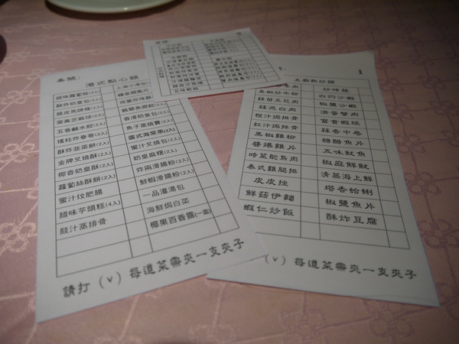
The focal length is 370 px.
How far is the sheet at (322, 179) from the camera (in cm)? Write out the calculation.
Endpoints: (325, 54), (325, 293)
True span: about 15.2 cm
Span in pixels = 293 - 54 = 239 px
Depth = focal length * true span / span in pixels = 370 * 15.2 / 239 = 23.5 cm
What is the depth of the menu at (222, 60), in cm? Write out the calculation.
Endpoints: (149, 78), (275, 63)
True span: about 10.7 cm
Span in pixels = sqrt((275 - 149)^2 + (78 - 63)^2) = 127 px
Depth = focal length * true span / span in pixels = 370 * 10.7 / 127 = 31.2 cm
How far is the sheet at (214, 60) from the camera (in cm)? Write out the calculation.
Endpoints: (149, 78), (275, 63)
True span: about 10.6 cm
Span in pixels = sqrt((275 - 149)^2 + (78 - 63)^2) = 127 px
Depth = focal length * true span / span in pixels = 370 * 10.6 / 127 = 30.9 cm
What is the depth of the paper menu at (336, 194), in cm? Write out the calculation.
Endpoints: (327, 55), (327, 294)
True span: about 15.2 cm
Span in pixels = 294 - 55 = 239 px
Depth = focal length * true span / span in pixels = 370 * 15.2 / 239 = 23.5 cm
